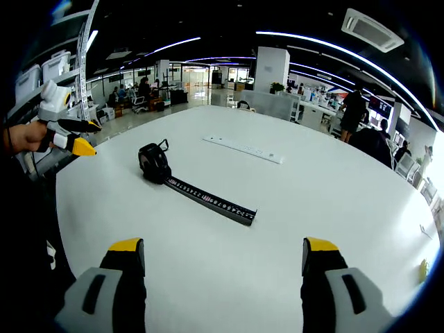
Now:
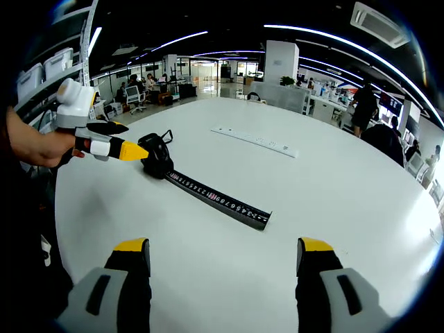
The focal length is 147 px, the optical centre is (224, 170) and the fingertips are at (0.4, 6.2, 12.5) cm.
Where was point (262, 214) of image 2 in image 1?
[249, 212]
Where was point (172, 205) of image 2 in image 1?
[170, 207]
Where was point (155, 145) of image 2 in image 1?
[156, 154]
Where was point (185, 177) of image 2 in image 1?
[182, 182]
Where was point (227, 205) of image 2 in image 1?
[219, 206]
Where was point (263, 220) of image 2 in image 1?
[250, 217]
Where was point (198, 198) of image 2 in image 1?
[194, 200]
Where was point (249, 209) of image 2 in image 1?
[238, 208]
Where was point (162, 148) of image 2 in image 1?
[162, 157]
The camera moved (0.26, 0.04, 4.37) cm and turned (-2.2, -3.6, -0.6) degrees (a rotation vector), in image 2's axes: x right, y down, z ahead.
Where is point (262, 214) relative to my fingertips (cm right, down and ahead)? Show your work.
Match in image 1: (249, 212)
Lens distortion: small
Without the rotation = (249, 212) rotated by (2.2, 3.6, 0.6) degrees = (258, 207)
Parallax in y = 207 - 214 = -7 px, too small to triangulate
Estimated depth ≈ 21.4 cm
Right of the camera ≈ 5.9 cm
Down from the camera ≈ 6.8 cm
Offset = (right, down, depth) - fingertips = (5.9, 6.8, 21.4) - (0.4, 6.2, 12.5) = (5.5, 0.6, 8.9) cm
Between the fingers? no
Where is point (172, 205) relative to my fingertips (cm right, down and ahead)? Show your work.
Match in image 1: (170, 207)
Lens distortion: small
Without the rotation = (170, 207) rotated by (2.2, 3.6, 0.6) degrees = (180, 200)
Parallax in x = 180 - 172 = 8 px, too small to triangulate
Estimated depth ≈ 24.3 cm
Right of the camera ≈ -9.2 cm
Down from the camera ≈ 6.0 cm
Offset = (right, down, depth) - fingertips = (-9.2, 6.0, 24.3) - (0.4, 6.2, 12.5) = (-9.6, -0.2, 11.8) cm
Between the fingers? no
